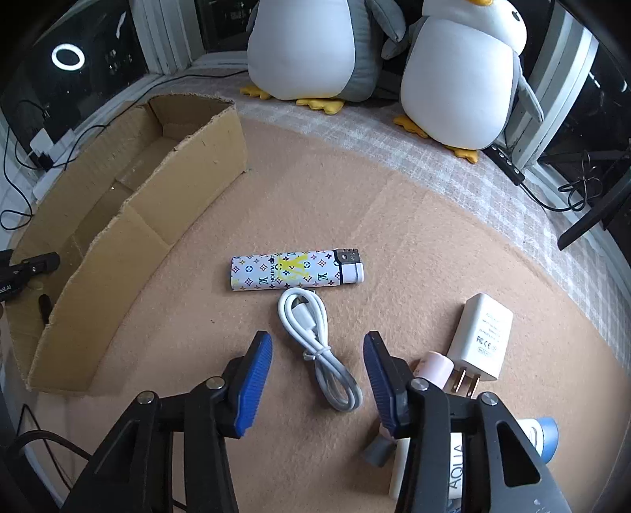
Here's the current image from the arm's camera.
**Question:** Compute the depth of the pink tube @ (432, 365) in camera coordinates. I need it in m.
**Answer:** 0.115 meters

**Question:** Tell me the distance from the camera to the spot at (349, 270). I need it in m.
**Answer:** 0.145 meters

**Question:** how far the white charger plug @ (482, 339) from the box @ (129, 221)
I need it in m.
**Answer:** 0.217 meters

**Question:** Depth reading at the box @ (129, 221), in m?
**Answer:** 0.108 meters

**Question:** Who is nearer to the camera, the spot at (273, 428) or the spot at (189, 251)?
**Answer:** the spot at (273, 428)

